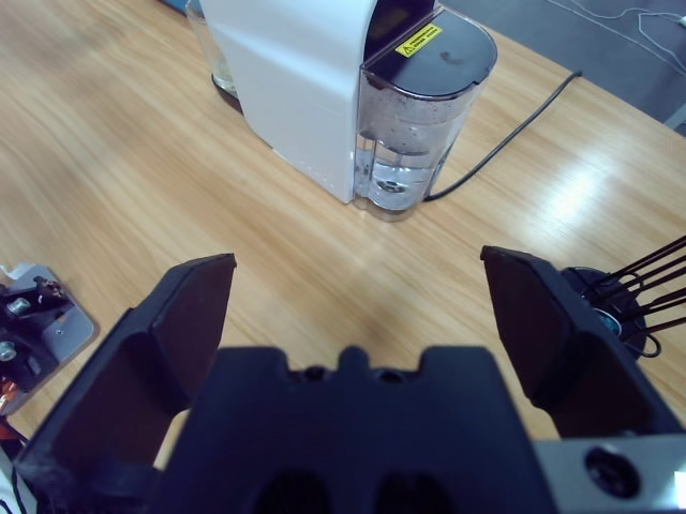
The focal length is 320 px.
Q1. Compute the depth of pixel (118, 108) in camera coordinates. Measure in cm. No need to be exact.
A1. 42 cm

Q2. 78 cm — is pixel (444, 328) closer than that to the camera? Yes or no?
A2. yes

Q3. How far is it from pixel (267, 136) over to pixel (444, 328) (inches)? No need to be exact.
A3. 12 in

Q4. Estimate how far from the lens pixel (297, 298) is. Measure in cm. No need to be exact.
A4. 33 cm

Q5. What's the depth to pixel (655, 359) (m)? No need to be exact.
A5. 0.32 m

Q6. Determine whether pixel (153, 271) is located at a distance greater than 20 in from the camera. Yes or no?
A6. no

